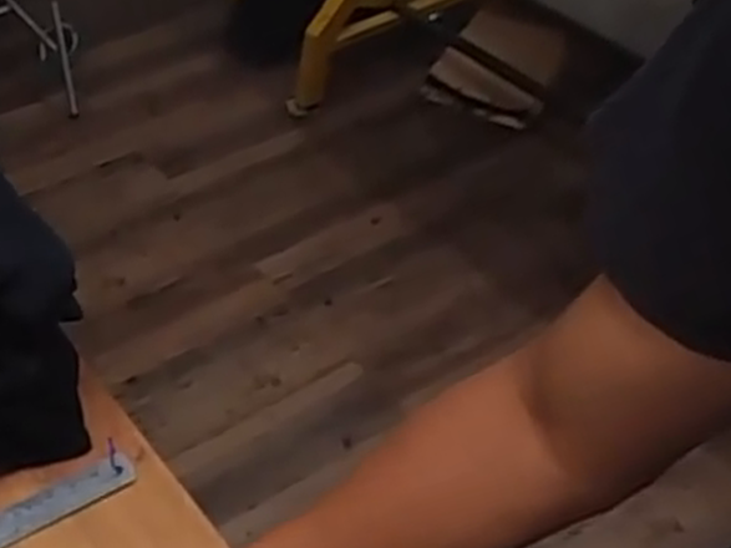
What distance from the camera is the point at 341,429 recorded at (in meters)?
1.808

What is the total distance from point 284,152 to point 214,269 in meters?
0.423

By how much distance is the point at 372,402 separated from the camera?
73.13 inches

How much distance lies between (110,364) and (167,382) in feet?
0.371

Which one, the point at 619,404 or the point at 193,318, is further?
the point at 193,318

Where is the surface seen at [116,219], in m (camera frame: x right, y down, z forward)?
(-0.554, -0.119, 2.102)

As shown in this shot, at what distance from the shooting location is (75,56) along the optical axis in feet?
8.327

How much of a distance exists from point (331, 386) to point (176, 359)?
293 millimetres

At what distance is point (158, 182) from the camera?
2187 mm

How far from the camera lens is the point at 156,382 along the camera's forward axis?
70.28 inches

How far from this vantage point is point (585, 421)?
0.452m

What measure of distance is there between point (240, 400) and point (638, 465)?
4.546ft

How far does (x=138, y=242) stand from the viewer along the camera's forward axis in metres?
2.045

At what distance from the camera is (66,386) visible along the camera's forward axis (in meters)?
0.722

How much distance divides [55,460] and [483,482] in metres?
0.391

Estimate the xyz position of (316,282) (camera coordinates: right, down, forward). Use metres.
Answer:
(-0.112, 0.016, 2.049)

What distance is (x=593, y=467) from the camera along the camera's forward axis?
47.4 centimetres

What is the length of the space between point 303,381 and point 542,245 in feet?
2.124

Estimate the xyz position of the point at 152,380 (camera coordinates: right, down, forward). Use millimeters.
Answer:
(-399, 200, 1787)
